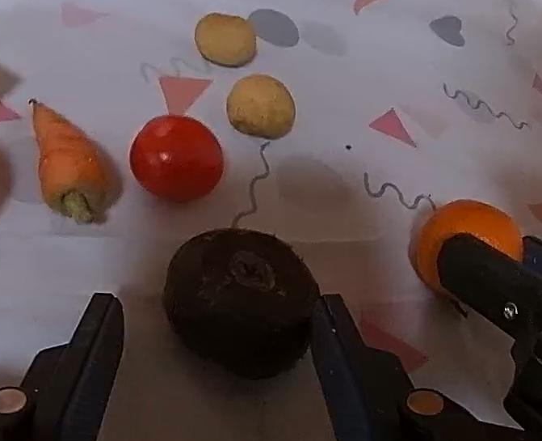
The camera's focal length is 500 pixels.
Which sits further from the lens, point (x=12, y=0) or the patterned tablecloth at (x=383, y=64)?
The patterned tablecloth at (x=383, y=64).

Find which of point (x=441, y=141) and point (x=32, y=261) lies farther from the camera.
Point (x=441, y=141).

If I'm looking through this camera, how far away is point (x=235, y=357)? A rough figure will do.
Approx. 123 mm.

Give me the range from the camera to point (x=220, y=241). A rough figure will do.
Approx. 137 mm.

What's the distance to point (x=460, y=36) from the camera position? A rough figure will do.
Approx. 324 mm.

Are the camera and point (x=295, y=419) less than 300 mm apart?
Yes.

